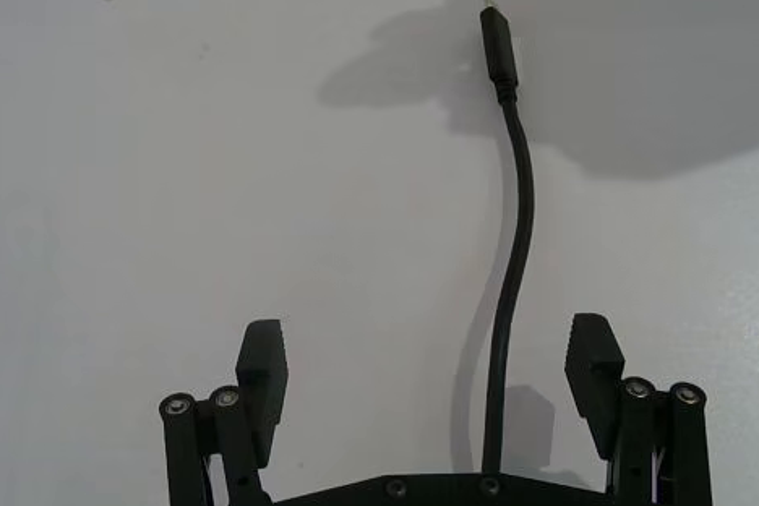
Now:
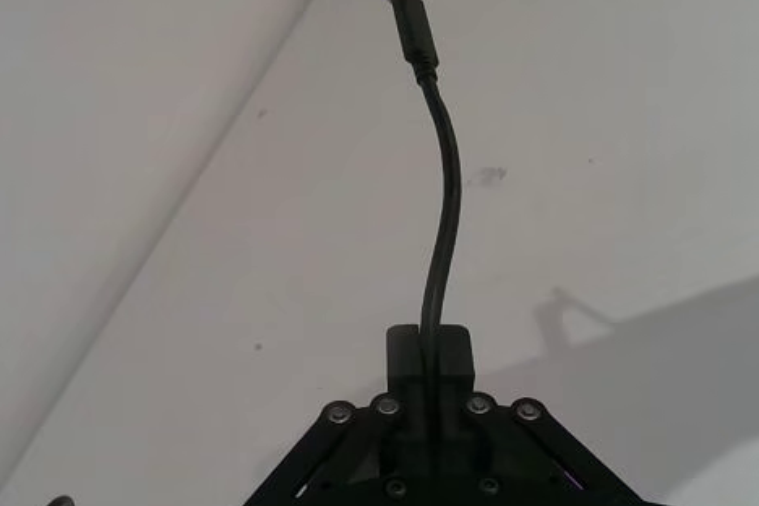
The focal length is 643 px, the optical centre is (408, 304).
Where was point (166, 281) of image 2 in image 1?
out of view
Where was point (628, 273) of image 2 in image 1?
out of view
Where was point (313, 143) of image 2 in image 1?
out of view
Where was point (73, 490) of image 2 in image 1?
out of view
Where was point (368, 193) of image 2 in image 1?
out of view
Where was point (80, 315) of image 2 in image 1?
out of view
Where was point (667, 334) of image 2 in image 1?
[691, 38]
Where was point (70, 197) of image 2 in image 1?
out of view
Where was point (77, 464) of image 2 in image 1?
out of view
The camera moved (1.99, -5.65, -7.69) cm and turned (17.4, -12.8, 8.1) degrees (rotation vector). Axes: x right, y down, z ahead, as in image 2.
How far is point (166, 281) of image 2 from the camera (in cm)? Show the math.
Match in image 1: out of view, so can't triangulate
Estimated depth ~ 51.2 cm
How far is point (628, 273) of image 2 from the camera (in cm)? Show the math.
Match in image 1: out of view, so can't triangulate
Estimated depth ~ 32.1 cm
